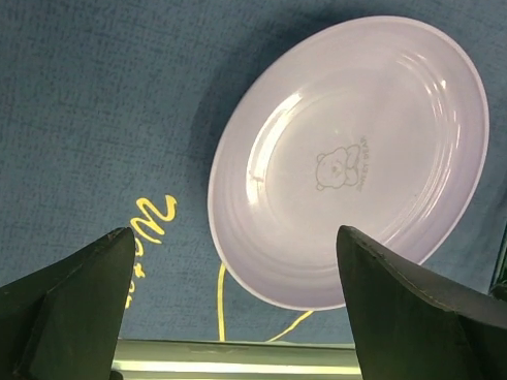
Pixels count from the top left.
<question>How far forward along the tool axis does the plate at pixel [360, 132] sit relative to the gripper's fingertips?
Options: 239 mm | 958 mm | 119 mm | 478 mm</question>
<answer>119 mm</answer>
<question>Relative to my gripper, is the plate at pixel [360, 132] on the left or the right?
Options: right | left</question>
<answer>right</answer>
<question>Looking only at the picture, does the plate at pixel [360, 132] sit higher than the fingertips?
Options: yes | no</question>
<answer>yes</answer>
